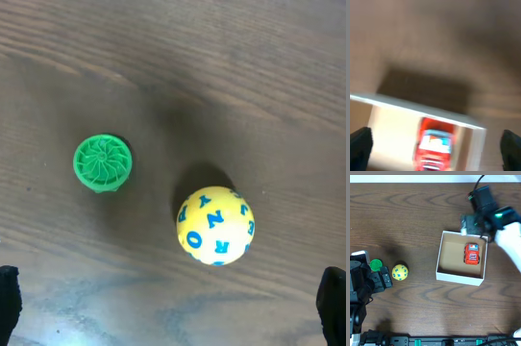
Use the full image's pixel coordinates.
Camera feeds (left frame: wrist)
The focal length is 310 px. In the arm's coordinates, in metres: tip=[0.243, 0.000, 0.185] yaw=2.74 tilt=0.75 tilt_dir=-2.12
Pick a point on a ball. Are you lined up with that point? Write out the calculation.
Ball: pixel (215, 224)
Going straight down, the gripper lands at: (132, 271)
Offset right in the picture ≈ 0.060 m
Offset up in the picture ≈ 0.036 m
Picture right, in the arm's axes = (cos(yaw), sin(yaw)) = (cos(2.74), sin(2.74)) = (-0.920, 0.391)
Picture up, in the arm's axes = (-sin(yaw), cos(yaw)) = (-0.391, -0.920)
Move = offset right · picture right + offset up · picture up = 0.060 · (-0.920, 0.391) + 0.036 · (-0.391, -0.920) = (-0.069, -0.010) m
New position = tip + move = (0.243, 0.000) + (-0.069, -0.010) = (0.174, -0.010) m
Distance to move = √((-0.069)² + (-0.010)²) = 0.070 m
Lined up (within 0.02 m)? 0.070 ≥ 0.02, so no
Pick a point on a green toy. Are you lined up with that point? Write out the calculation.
Green toy: pixel (103, 162)
Going straight down, the gripper lands at: (132, 271)
Offset right in the picture ≈ -0.030 m
Offset up in the picture ≈ 0.091 m
Picture right, in the arm's axes = (cos(yaw), sin(yaw)) = (cos(2.74), sin(2.74)) = (-0.920, 0.391)
Picture up, in the arm's axes = (-sin(yaw), cos(yaw)) = (-0.391, -0.920)
Move = offset right · picture right + offset up · picture up = -0.030 · (-0.920, 0.391) + 0.091 · (-0.391, -0.920) = (-0.008, -0.095) m
New position = tip + move = (0.243, 0.000) + (-0.008, -0.095) = (0.235, -0.095) m
Distance to move = √((-0.008)² + (-0.095)²) = 0.095 m
Lined up (within 0.02 m)? 0.095 ≥ 0.02, so no
